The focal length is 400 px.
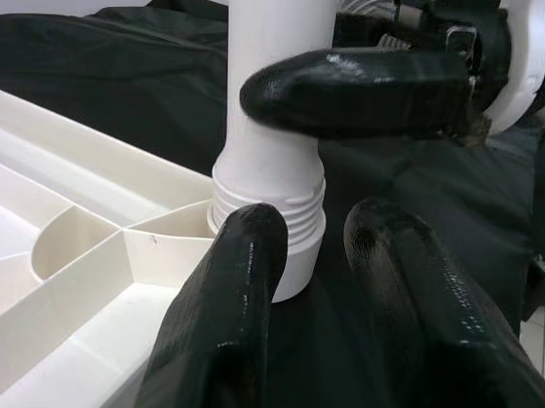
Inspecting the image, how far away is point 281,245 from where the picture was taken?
0.095m

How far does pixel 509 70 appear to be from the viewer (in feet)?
0.515

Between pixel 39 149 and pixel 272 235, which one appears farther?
pixel 39 149

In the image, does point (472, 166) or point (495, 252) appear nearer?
point (495, 252)

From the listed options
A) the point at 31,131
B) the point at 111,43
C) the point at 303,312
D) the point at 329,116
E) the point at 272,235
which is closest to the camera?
the point at 272,235

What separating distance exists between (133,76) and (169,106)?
0.083 meters

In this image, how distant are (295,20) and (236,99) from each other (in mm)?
38

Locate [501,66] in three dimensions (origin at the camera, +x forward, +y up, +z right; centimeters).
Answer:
(15.6, 5.6, 9.4)

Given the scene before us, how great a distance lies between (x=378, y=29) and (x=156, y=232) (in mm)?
147

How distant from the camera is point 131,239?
167mm

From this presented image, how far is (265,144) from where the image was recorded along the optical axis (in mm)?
158

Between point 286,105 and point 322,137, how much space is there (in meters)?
0.021

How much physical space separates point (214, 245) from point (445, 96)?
10.9 cm

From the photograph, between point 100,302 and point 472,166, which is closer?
point 100,302

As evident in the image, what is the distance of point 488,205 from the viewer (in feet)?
0.932

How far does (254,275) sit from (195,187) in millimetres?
147

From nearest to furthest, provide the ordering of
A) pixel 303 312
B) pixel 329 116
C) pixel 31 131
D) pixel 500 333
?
1. pixel 500 333
2. pixel 329 116
3. pixel 303 312
4. pixel 31 131

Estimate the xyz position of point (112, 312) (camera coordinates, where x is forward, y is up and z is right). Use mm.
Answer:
(161, -44, -64)

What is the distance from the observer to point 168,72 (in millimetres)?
431

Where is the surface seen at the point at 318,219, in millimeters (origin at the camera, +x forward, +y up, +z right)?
(191, -7, 22)

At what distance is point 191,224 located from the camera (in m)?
0.194

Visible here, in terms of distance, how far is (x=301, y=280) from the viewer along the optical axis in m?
0.196

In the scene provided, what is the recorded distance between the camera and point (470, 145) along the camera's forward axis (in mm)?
164
